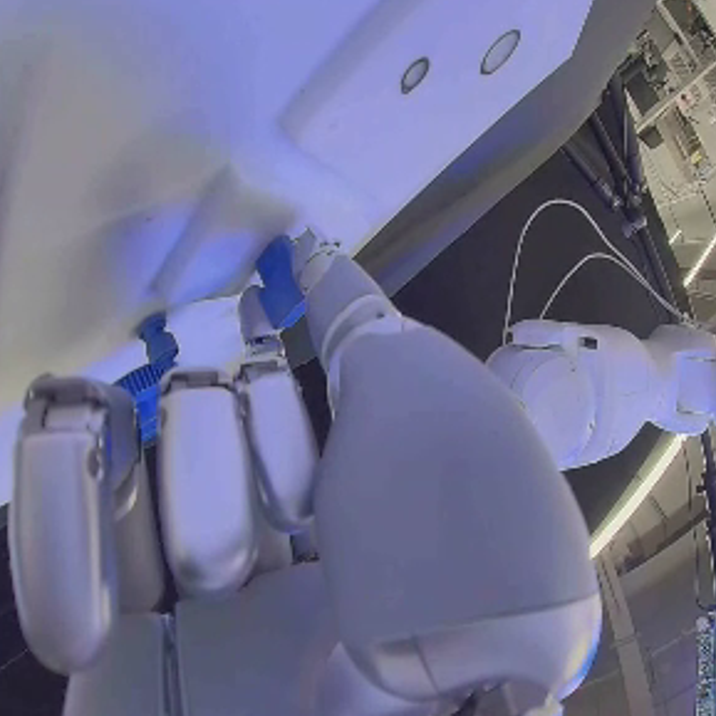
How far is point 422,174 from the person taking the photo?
19.1 centimetres

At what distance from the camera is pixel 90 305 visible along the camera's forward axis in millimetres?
87

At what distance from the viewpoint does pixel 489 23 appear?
9.5 cm

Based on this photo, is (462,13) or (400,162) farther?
(400,162)

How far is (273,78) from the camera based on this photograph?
0.073 m

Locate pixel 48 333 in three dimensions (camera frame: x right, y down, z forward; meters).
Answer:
(-0.098, -0.007, 0.078)

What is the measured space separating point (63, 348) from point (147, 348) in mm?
37

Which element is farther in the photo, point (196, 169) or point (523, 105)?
point (523, 105)

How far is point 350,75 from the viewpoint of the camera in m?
0.084

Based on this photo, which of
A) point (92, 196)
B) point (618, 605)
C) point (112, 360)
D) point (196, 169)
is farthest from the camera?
point (618, 605)

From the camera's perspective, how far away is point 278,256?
0.428 feet

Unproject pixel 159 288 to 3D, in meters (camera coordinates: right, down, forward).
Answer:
(-0.073, -0.021, 0.109)

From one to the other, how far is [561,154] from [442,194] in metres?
0.496

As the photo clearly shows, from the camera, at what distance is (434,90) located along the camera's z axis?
0.379 feet

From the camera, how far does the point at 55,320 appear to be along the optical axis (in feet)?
0.254

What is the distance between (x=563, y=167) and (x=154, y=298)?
735mm
